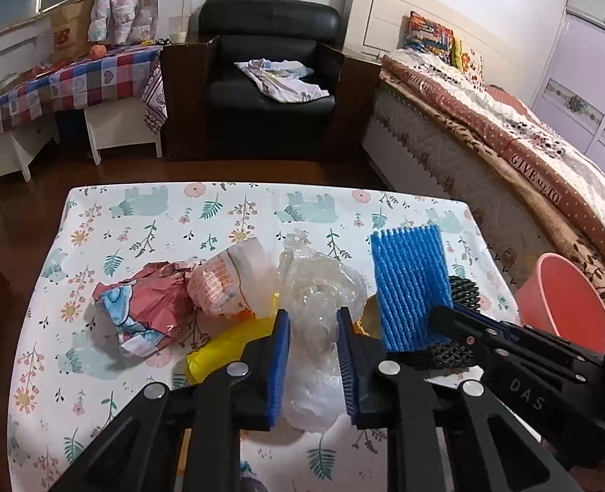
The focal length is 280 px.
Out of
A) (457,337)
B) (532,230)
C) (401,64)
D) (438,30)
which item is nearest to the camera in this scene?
(457,337)

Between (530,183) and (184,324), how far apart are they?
783 mm

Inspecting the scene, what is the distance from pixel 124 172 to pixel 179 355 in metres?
1.204

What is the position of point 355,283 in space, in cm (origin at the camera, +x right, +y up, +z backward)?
(2.9, -2.1, -15.0)

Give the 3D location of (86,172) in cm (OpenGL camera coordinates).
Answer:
(-105.1, 35.6, -100.3)

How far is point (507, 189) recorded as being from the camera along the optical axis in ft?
1.821

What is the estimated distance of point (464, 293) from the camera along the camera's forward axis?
0.205m

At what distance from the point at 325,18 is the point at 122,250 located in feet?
5.404

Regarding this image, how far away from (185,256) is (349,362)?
0.186 m

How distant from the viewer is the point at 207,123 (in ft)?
3.323

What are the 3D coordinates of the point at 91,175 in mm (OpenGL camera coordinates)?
(-1001, 334, -995)

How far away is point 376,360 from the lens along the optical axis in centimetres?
8.5

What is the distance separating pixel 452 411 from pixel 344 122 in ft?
4.091

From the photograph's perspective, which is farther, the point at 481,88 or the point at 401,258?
the point at 481,88

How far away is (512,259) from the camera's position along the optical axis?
0.556 m

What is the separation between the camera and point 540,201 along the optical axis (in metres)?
0.474

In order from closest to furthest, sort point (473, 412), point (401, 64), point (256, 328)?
point (473, 412) < point (256, 328) < point (401, 64)

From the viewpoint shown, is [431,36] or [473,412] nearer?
[473,412]

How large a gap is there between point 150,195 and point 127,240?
0.058 metres

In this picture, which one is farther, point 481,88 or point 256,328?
point 481,88

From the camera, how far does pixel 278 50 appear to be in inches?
46.79

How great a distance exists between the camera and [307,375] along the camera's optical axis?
129mm

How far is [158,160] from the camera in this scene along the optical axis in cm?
112.4
